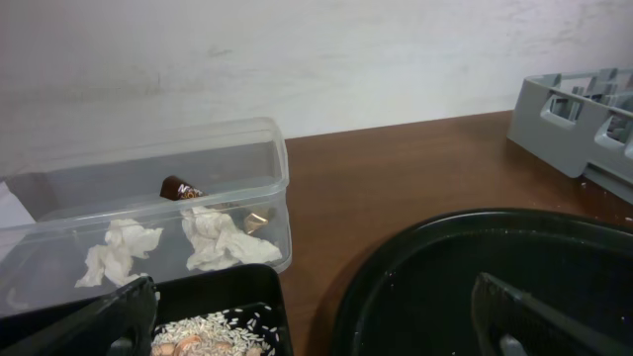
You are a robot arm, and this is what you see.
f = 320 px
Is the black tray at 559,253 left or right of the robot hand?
Right!

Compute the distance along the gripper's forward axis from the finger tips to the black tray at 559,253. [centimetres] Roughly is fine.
I'd say 19cm.

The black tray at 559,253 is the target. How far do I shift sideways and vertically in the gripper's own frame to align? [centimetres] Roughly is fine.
Shift 25cm to the right and 14cm down.

